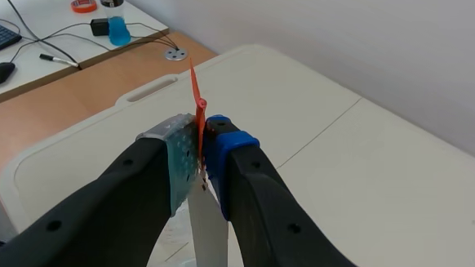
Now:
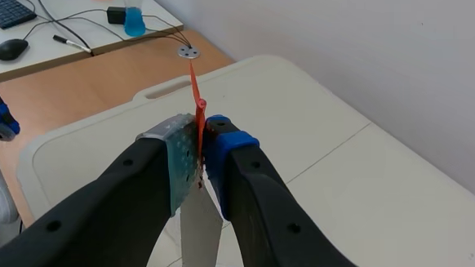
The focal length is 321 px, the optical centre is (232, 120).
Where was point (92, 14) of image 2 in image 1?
[76, 28]
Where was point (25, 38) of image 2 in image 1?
[12, 61]
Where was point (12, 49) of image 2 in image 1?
[0, 73]
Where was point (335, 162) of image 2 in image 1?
[328, 142]
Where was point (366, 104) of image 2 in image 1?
[358, 82]
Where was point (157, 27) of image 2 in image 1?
[142, 33]
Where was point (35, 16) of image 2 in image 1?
[20, 38]
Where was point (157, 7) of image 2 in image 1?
[141, 14]
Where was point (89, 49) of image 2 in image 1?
[76, 63]
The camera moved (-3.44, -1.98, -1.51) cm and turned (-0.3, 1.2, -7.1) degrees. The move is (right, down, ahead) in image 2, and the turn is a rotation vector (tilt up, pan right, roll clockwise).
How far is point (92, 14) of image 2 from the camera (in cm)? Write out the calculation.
Match in image 1: (76, 28)
Lens distortion: small
With the camera's turn undone = (76, 28) rotated by (0.3, -1.2, 7.1) degrees = (80, 6)
Shift in x = 80 - 92 = -12 px
Pixels from centre = 80 - 232 = -152 px
Depth = (focal length * move right - pixels from centre * move ahead) / shift = (321 * (-3.44) - (-152) * (-1.51)) / (-12) = (-1104.24 - 229.52) / (-12) = -1333.76 / (-12) = 111.1 cm
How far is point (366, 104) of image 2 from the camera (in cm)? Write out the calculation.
Match in image 1: (358, 82)
Lens distortion: small
With the camera's turn undone = (358, 82) rotated by (0.3, -1.2, 7.1) degrees = (354, 96)
Shift in x = 354 - 366 = -12 px
Pixels from centre = 354 - 232 = 122 px
Depth = (focal length * move right - pixels from centre * move ahead) / shift = (321 * (-3.44) - 122 * (-1.51)) / (-12) = (-1104.24 - (-184.22)) / (-12) = -920.02 / (-12) = 76.7 cm
